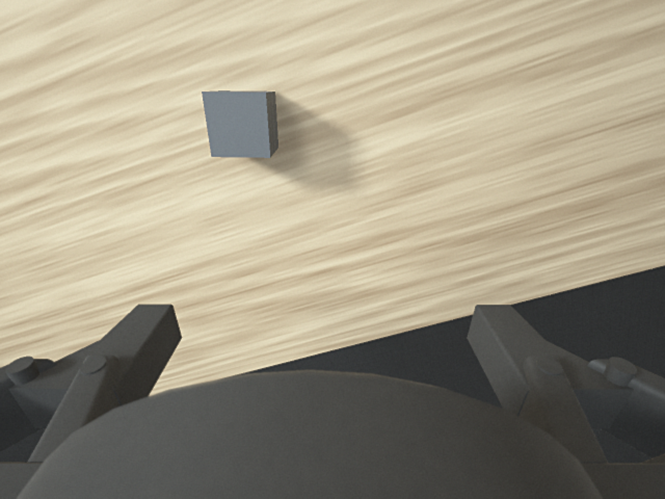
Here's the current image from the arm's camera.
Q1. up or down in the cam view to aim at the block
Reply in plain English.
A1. Looks like up.

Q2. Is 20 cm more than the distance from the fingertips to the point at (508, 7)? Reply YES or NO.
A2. YES

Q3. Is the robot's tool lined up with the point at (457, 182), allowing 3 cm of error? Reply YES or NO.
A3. NO

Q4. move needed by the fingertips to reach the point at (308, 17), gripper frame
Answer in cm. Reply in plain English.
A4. 0.8 cm left, 8.4 cm up and 10.1 cm forward in the hand's frame.

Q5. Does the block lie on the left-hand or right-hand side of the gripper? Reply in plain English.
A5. Left.

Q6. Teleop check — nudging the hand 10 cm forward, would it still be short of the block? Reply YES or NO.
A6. NO

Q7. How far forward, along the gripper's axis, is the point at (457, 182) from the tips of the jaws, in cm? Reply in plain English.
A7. About 10.0 cm along the axis.

